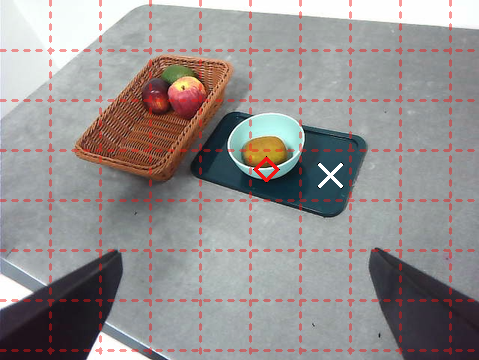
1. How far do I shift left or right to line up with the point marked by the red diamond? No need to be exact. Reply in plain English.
With respect to the gripper tips, the lateral displacement of the point marked by the red diamond is 31 millimeters right.
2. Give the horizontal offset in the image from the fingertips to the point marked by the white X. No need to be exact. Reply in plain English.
Measured sideways from the fingers, the position of the point marked by the white X is 133 millimeters right.
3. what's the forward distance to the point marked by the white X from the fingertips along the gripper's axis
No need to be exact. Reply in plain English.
In the pointing direction, the distance still to close between the jaws and the point marked by the white X is 390 millimeters.
